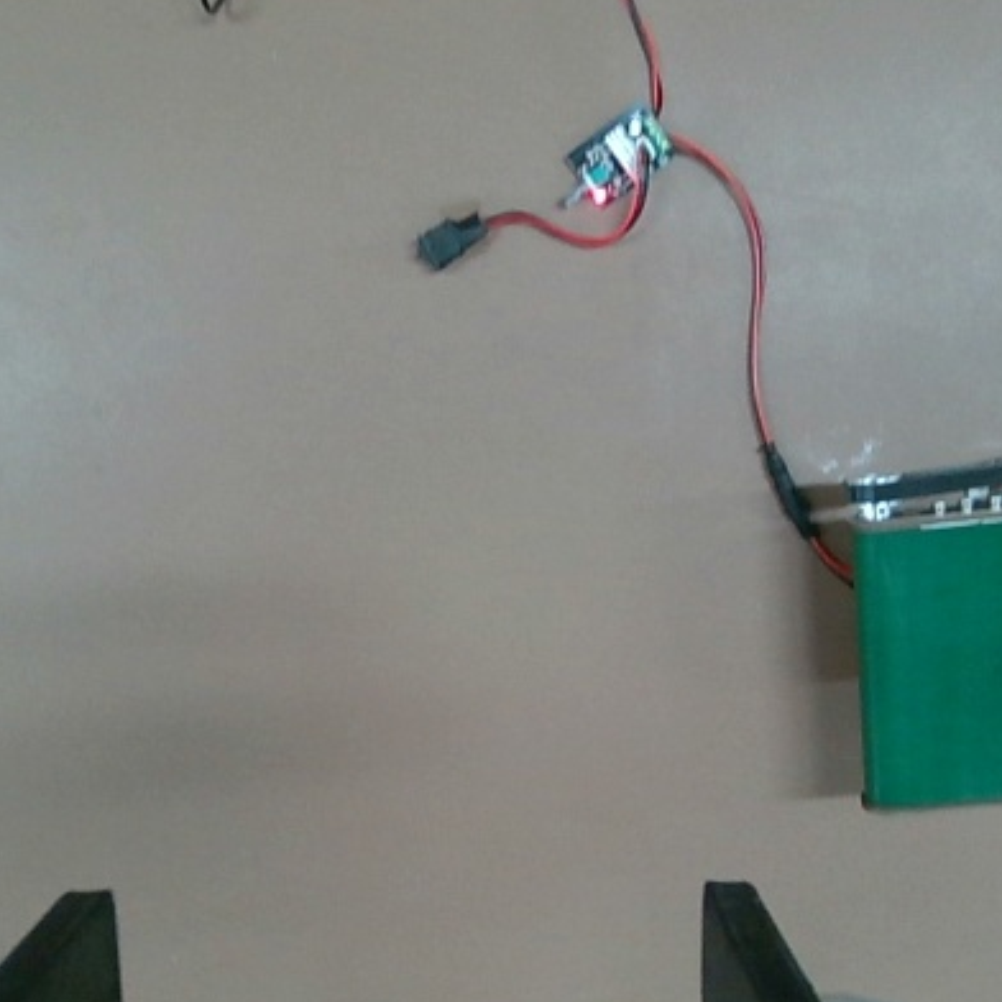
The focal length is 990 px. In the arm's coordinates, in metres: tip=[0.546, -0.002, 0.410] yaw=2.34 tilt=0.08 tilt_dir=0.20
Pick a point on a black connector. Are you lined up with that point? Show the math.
Black connector: pixel (446, 241)
Going straight down, the gripper lands at: (490, 532)
Offset right in the image ≈ -0.022 m
Offset up in the image ≈ 0.163 m
Image right, in the arm's axes = (cos(yaw), sin(yaw)) = (cos(2.34), sin(2.34)) = (-0.696, 0.718)
Image up, in the arm's axes = (-sin(yaw), cos(yaw)) = (-0.718, -0.696)
Move = offset right * image right + offset up * image up = -0.022 * (-0.696, 0.718) + 0.163 * (-0.718, -0.696) = (-0.102, -0.129) m
New position = tip + move = (0.546, -0.002) + (-0.102, -0.129) = (0.444, -0.131) m
Length of the move = sqrt((-0.102)^2 + (-0.129)^2) = 0.164 m
Lined up (within 0.02 m)? 0.164 >= 0.02, so no
